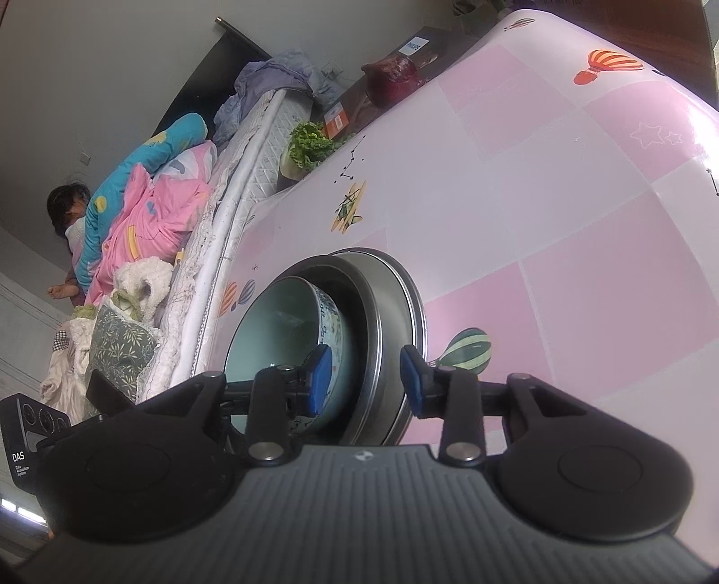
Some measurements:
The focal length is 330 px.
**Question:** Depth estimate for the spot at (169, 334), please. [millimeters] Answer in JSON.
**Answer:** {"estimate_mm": 528}

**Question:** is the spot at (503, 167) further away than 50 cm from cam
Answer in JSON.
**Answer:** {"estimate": false}

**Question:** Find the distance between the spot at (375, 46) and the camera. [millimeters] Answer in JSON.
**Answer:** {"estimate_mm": 1477}

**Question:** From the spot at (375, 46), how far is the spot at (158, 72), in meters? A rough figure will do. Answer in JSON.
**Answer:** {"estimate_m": 1.26}

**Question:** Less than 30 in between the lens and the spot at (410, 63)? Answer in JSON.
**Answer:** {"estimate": true}

